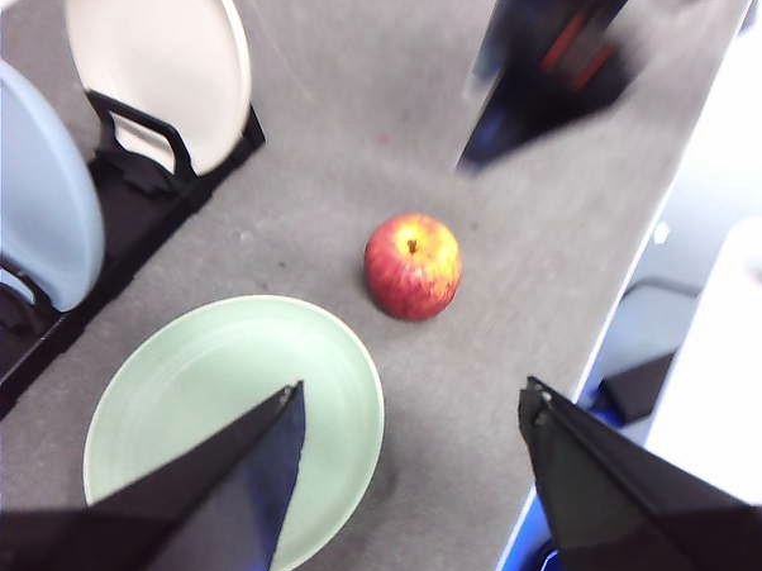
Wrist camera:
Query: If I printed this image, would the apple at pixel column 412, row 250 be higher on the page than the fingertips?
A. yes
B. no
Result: A. yes
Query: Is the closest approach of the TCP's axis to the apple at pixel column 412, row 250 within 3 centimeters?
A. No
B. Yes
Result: A. No
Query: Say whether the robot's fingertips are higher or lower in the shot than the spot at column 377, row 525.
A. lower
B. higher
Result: B. higher
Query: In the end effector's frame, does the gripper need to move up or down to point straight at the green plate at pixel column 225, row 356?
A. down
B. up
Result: A. down
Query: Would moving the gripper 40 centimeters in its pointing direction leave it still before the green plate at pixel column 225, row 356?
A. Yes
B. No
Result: B. No
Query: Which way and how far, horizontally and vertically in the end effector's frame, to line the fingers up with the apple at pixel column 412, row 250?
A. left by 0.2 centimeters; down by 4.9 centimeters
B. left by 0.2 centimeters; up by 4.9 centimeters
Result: A. left by 0.2 centimeters; down by 4.9 centimeters
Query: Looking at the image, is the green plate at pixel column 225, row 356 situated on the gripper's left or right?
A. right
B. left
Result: B. left
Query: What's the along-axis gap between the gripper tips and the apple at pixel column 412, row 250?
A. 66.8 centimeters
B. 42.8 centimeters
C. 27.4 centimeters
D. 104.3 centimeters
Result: C. 27.4 centimeters
